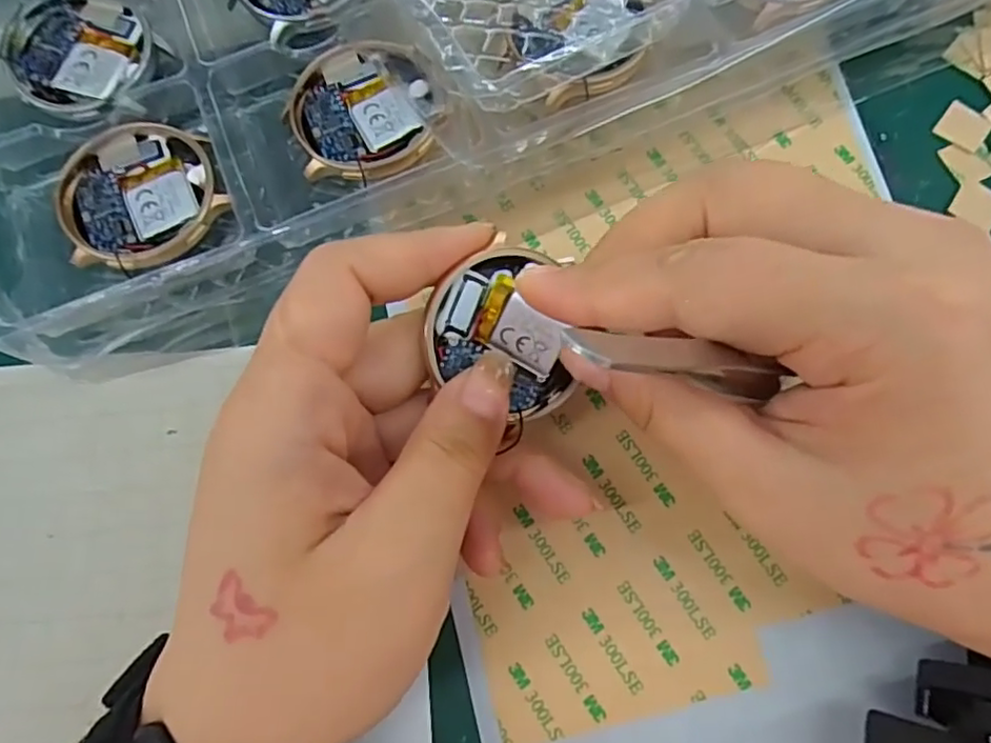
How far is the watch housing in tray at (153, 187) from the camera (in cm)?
19.6
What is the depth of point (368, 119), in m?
0.194
